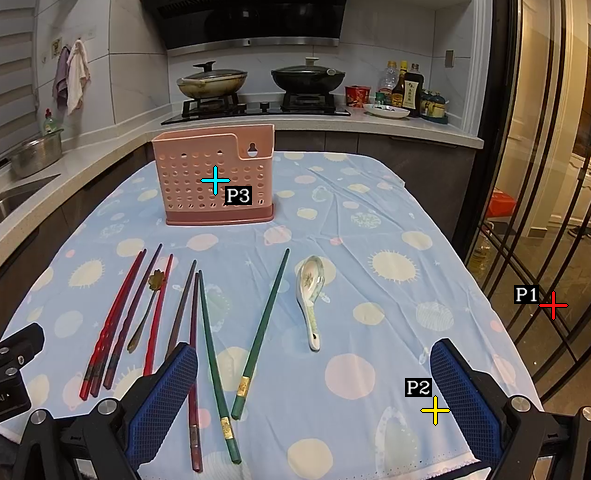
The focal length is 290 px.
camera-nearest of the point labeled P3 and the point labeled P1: point labeled P3
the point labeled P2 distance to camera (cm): 19.6
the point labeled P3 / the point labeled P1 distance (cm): 100.1
